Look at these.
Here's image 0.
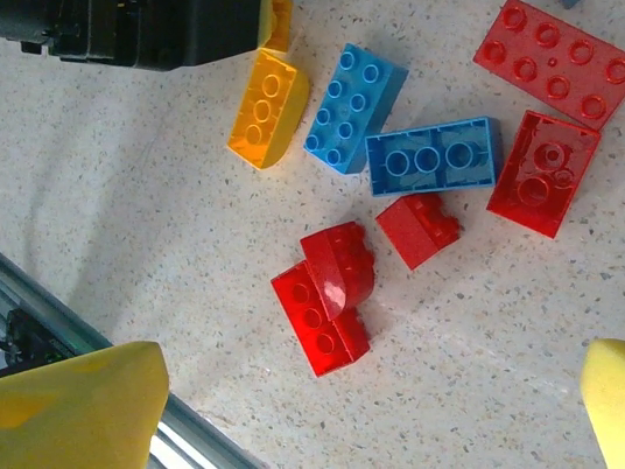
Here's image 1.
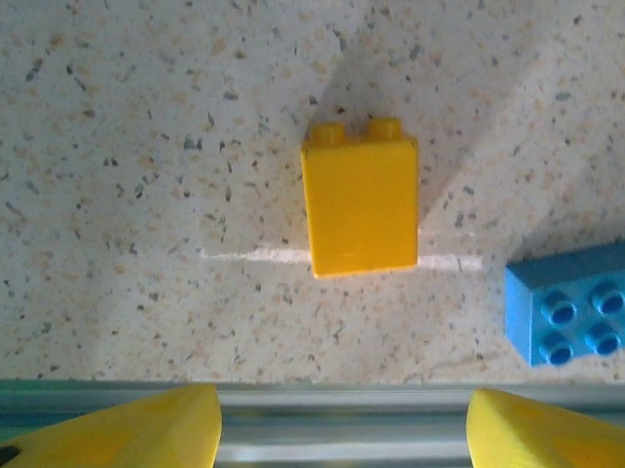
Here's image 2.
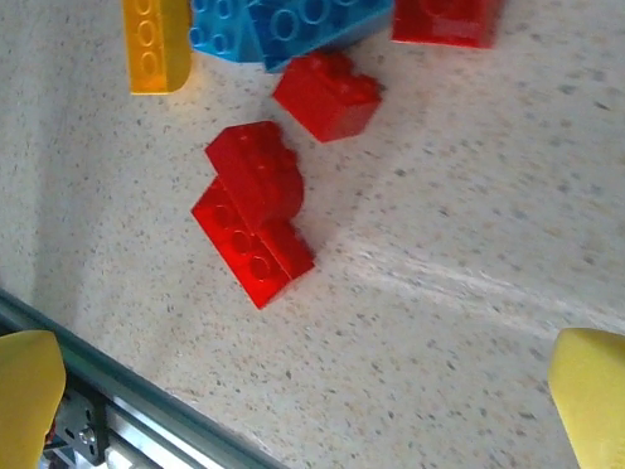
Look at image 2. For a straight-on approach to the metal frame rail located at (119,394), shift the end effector 0.15 m left and 0.26 m down.
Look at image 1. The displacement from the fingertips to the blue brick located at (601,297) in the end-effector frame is 0.08 m right, 0.00 m up and 0.04 m forward.
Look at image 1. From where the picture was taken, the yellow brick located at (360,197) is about 0.12 m away.
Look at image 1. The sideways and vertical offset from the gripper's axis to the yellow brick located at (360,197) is 0.00 m right and 0.03 m up.
